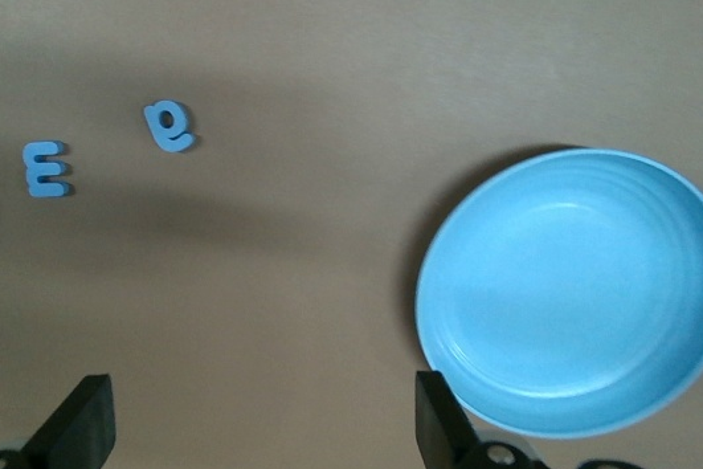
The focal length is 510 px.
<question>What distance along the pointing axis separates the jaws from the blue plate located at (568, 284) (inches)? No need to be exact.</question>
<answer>About 7 in</answer>
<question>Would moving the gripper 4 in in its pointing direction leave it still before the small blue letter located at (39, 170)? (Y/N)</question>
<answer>Y</answer>
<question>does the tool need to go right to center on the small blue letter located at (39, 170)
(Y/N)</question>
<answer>N</answer>
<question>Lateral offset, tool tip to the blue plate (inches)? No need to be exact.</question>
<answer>8 in right</answer>
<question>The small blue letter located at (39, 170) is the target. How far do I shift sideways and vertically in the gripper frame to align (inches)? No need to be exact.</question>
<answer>6 in left, then 2 in up</answer>
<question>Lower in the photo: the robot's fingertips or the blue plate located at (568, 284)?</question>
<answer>The robot's fingertips</answer>
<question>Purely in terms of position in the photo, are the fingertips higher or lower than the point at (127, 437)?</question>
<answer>Higher</answer>
